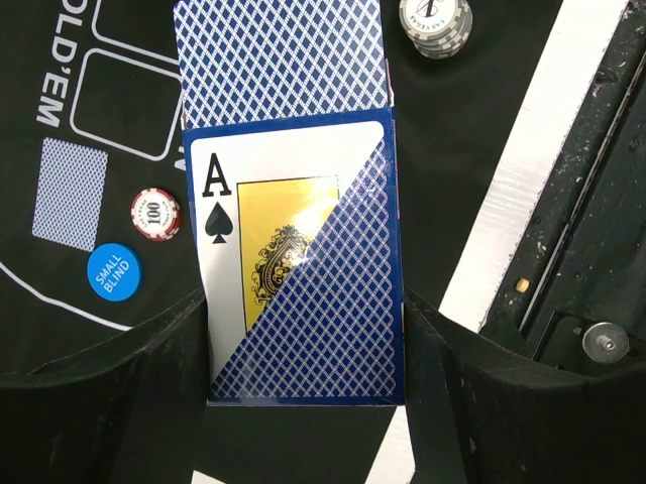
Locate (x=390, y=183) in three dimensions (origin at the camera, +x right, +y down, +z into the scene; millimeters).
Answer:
(19, -18, 114)

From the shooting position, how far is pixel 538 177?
28.2 centimetres

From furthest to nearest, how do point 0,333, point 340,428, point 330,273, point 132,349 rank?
point 0,333 → point 340,428 → point 330,273 → point 132,349

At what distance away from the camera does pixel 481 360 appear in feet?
0.25

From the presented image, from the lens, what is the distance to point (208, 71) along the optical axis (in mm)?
116

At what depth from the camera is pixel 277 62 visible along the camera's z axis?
0.11 metres

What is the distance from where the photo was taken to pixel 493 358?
0.258 feet

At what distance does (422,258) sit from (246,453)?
22.6 cm

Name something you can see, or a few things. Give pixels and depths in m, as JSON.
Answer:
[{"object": "blue-backed card", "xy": [280, 61], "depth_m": 0.113}, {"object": "small blind button", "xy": [113, 272], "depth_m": 0.339}, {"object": "deck box", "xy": [303, 252], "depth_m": 0.118}]

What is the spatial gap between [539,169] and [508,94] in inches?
2.30

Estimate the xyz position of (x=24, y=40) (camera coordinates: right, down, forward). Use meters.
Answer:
(-0.255, -0.175, 0.332)

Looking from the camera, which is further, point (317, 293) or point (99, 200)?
point (99, 200)

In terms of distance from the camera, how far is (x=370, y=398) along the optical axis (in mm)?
119

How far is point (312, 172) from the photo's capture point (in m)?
0.12

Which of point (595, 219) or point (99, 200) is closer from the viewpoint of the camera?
point (595, 219)

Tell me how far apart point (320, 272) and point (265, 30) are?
0.07m

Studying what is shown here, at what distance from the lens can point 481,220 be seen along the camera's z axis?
291mm

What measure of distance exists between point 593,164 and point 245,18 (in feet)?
0.89
